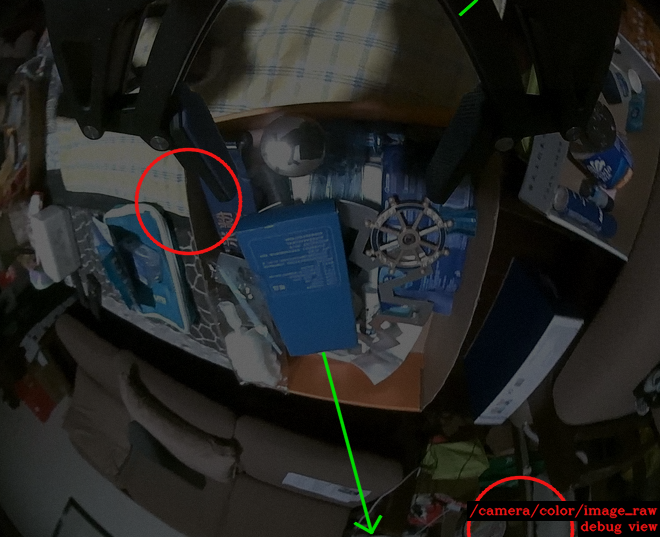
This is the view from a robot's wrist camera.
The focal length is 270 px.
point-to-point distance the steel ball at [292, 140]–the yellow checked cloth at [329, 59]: 0.12 m.
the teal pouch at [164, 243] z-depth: 0.34 m.
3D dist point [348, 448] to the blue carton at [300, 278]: 0.82 m.
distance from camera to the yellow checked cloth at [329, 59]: 0.20 m.
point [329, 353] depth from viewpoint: 0.34 m.
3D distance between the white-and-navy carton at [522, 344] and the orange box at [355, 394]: 0.46 m.
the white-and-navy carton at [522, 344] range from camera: 0.50 m.
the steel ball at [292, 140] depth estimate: 0.17 m.
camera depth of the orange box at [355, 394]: 0.30 m.
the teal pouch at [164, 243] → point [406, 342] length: 0.36 m.
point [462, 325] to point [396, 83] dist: 0.23 m.
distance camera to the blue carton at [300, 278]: 0.22 m.
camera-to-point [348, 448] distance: 0.77 m.
